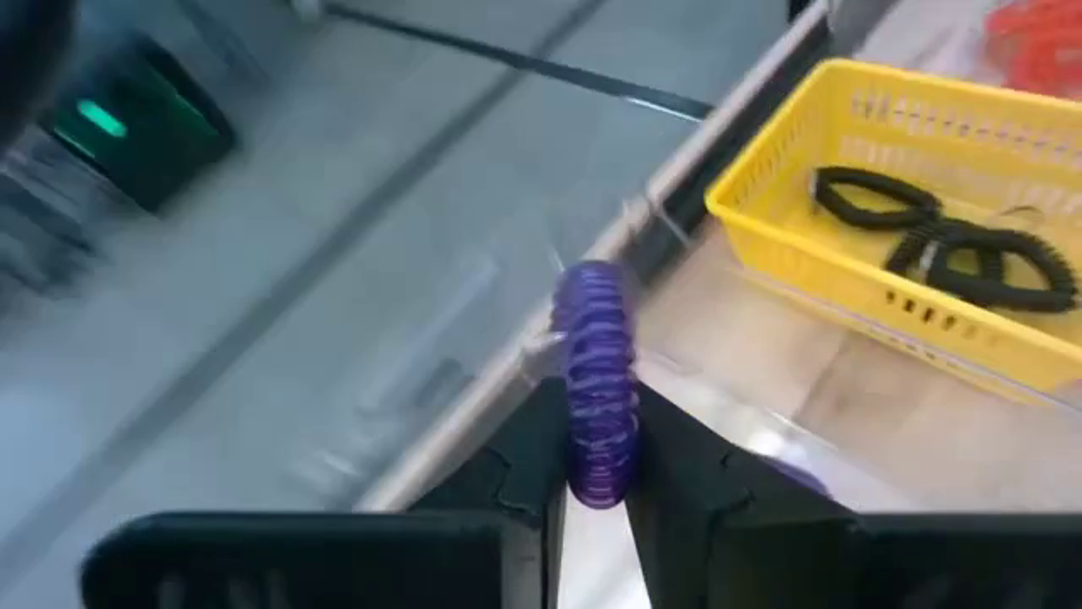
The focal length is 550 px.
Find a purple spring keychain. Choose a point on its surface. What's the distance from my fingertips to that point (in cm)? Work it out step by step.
Where the fingertips would meet: pixel (595, 406), depth: about 11.0 cm
Purple spring keychain: pixel (592, 318), depth: about 9.0 cm
Forward = object depth - fingertip depth = 9.0 - 11.0 = -2.0 cm
Right of the fingertips: about -0.2 cm
Down from the fingertips: about -1.8 cm
Distance = sqrt(forward^2 + right^2 + down^2) = sqrt((-2.0)^2 + (-0.2)^2 + (-1.8)^2) = 2.7 cm
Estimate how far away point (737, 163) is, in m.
0.25
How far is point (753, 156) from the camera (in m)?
0.25
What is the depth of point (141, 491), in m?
1.54
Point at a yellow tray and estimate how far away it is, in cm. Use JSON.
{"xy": [983, 142], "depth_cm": 24.6}
